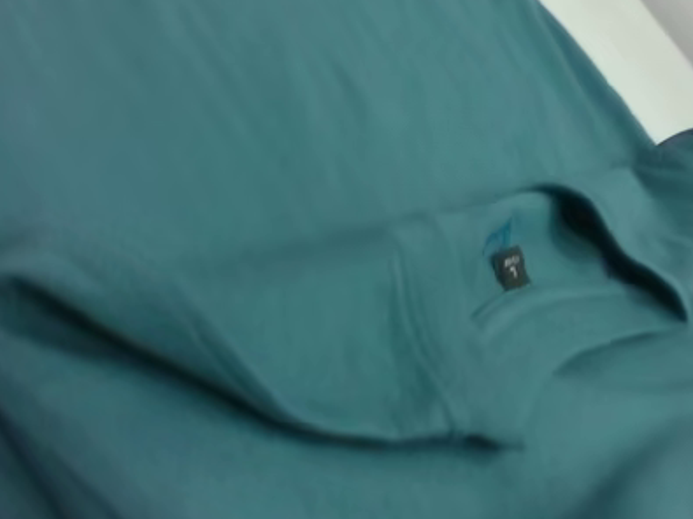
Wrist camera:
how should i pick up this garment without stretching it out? pinch a good bit of fabric at both shoulders and lift gently, rather than tugging on the collar.
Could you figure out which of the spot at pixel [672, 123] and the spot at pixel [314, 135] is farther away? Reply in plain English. The spot at pixel [672, 123] is the more distant one.
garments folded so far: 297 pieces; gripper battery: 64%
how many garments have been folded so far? 297 pieces have been folded so far.
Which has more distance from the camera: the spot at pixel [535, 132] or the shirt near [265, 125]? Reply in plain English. The spot at pixel [535, 132] is further away.
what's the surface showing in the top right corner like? a plain whitish surface
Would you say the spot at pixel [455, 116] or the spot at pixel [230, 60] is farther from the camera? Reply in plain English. That would be the spot at pixel [455, 116].
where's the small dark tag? it's on the inside of the garment, near the neck opening.
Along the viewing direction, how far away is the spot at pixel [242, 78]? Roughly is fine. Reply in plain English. Looks like 0.35m.
